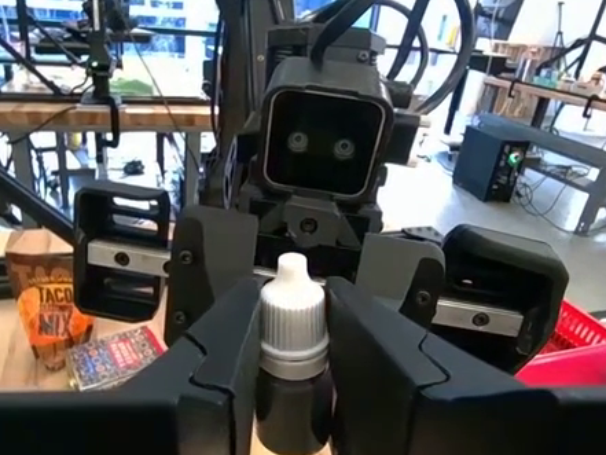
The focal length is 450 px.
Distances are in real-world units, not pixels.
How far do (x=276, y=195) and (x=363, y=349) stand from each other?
0.11 m

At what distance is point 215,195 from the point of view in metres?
0.51

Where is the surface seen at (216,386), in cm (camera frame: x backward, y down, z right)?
(-5.8, 2.1, -1.1)

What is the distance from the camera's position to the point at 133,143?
9.759ft

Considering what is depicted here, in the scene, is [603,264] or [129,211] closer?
[129,211]

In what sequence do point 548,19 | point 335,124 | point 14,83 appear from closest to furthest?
point 335,124 < point 14,83 < point 548,19

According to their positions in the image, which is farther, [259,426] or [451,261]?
[451,261]

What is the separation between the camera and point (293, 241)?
0.18 m

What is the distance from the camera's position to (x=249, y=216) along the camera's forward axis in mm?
153

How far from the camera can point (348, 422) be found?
0.09 metres

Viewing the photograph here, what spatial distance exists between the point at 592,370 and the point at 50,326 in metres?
0.56

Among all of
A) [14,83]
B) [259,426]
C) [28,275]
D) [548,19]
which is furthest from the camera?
[548,19]

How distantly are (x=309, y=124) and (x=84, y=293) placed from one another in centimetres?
11.4

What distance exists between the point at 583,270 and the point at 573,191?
111.7 centimetres

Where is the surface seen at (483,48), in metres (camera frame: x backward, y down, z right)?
(-3.983, -1.534, 1.534)

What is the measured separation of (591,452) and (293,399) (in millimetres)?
62

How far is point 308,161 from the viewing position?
0.578 ft

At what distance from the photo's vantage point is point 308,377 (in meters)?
0.09

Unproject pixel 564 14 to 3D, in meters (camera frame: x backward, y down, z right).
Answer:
(-3.781, -1.712, 2.087)

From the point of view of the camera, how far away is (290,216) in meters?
0.17

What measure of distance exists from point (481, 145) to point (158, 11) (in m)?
2.61

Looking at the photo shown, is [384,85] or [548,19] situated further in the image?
[548,19]

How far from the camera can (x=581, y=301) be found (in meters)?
2.41
